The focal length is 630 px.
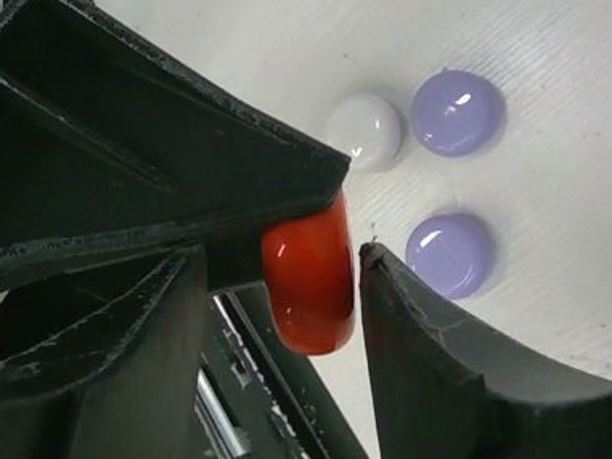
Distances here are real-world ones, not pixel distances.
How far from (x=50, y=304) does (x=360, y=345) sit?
0.264m

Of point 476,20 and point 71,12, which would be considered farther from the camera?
point 476,20

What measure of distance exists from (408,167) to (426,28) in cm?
8.5

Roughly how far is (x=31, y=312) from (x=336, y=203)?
100mm

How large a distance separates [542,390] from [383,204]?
1.093ft

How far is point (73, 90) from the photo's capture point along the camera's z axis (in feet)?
0.455

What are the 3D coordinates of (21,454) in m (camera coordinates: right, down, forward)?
(-0.022, 0.017, 0.049)

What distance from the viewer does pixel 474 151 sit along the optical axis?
1.188 ft

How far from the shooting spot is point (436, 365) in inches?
3.13

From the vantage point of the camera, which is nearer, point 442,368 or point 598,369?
point 442,368

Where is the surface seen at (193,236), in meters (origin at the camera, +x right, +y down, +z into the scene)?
(-0.024, 0.001, 0.132)

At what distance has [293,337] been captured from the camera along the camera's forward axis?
5.81 inches

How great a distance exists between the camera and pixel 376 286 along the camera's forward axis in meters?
0.115

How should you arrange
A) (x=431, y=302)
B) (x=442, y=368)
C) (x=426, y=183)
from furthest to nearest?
(x=426, y=183)
(x=431, y=302)
(x=442, y=368)

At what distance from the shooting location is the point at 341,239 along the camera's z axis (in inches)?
5.49

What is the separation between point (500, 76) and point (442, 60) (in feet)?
0.118

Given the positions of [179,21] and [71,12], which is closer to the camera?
[71,12]

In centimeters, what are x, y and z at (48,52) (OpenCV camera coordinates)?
(-5.8, -4.0, 13.8)

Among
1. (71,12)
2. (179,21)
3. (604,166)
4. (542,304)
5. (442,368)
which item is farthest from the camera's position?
(179,21)

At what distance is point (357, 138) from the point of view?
15.20 inches

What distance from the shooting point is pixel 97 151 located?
134mm

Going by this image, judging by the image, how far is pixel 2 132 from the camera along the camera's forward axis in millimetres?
135

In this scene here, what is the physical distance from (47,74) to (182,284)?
0.062 meters
